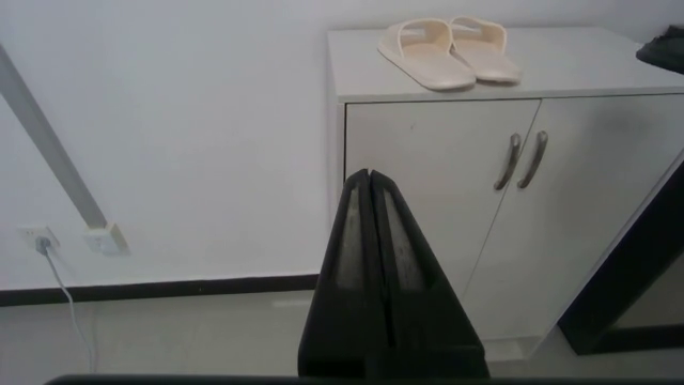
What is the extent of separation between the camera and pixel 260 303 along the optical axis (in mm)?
1128

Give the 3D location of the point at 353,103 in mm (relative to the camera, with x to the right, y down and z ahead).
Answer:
(19, -120, 447)

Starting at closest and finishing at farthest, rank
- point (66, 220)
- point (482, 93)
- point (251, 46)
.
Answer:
point (482, 93) < point (251, 46) < point (66, 220)

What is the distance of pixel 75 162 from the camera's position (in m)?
0.81

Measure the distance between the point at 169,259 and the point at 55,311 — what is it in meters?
0.42

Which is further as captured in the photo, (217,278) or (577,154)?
(217,278)

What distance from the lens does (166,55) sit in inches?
26.96

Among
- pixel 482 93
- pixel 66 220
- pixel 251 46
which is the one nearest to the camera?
pixel 482 93

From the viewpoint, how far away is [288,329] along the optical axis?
3.528 ft

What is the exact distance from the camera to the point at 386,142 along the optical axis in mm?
490

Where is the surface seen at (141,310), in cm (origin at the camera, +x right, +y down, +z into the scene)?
(-62.1, 36.1, 109.5)

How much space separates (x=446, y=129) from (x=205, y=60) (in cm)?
50.1

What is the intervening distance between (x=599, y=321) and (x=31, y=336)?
1630 millimetres

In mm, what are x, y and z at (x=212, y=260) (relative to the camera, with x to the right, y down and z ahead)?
(-382, 193, 1054)

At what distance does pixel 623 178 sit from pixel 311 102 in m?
0.60

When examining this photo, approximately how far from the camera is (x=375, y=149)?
49.5 cm

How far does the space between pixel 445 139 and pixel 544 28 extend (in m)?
0.46

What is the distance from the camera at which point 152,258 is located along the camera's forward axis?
102.6cm

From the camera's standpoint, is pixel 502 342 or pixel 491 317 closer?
pixel 491 317

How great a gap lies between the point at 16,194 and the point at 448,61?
1.02 meters

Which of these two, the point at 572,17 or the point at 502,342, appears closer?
the point at 572,17

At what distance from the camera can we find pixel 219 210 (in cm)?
93.7

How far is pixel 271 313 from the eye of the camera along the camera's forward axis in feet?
3.63
